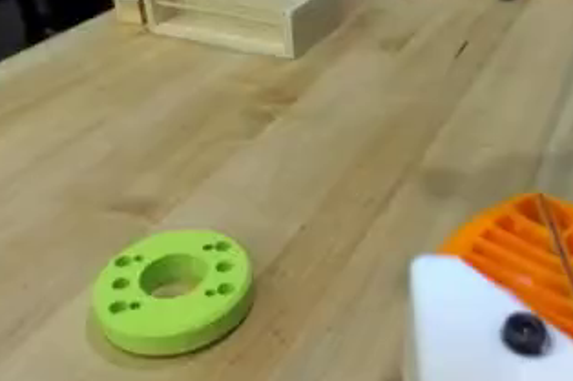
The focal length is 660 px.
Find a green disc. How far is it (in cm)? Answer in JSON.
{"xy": [172, 287], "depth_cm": 39.7}
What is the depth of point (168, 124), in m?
0.56
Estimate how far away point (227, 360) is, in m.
0.35
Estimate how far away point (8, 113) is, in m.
0.58
